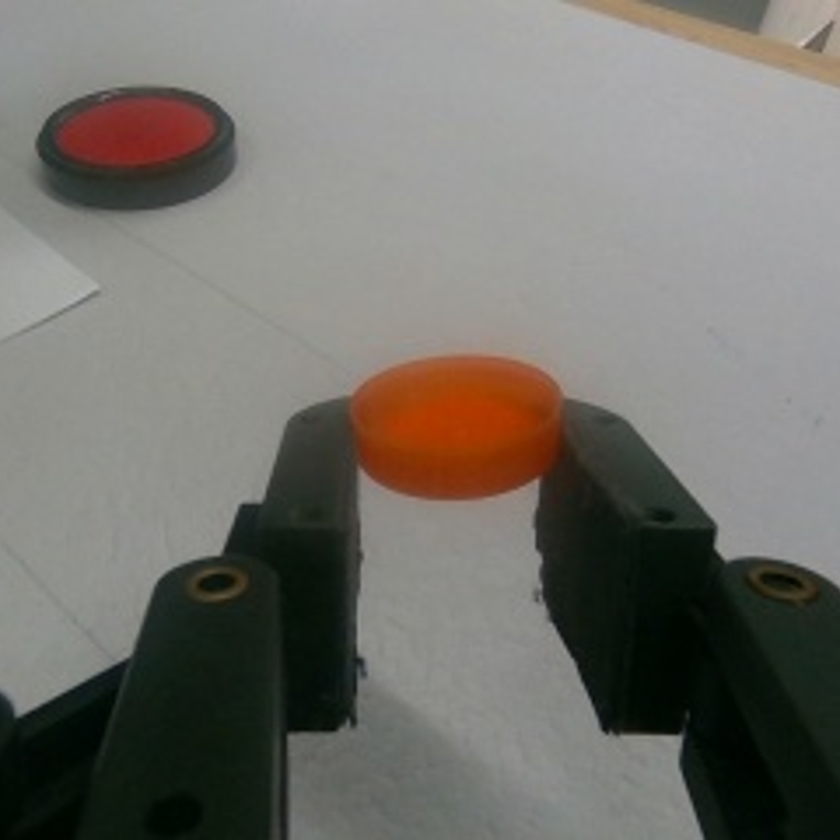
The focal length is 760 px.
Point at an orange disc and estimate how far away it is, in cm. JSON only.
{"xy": [453, 414], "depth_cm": 10.4}
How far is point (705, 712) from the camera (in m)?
0.071
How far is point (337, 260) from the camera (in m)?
0.241
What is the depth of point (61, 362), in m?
0.205
